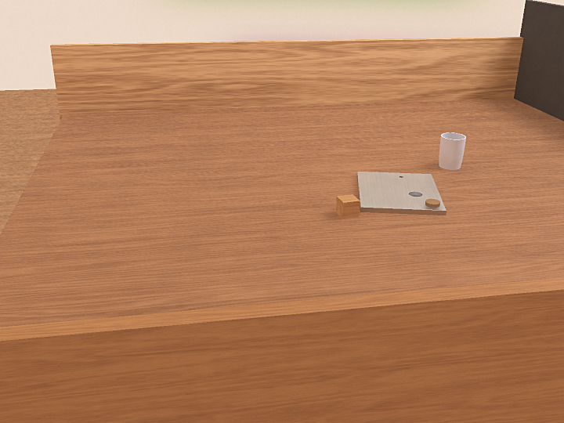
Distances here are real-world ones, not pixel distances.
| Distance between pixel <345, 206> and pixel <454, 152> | 13.0 inches |
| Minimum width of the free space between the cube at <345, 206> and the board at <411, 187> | 0.4 inches |
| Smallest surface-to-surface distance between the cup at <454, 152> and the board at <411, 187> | 2.6 inches |
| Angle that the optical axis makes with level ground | 24° |
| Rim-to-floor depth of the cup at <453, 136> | 2.2 inches |
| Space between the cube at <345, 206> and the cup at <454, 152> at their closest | 11.4 inches |
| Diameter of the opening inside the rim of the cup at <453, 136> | 1.7 inches |
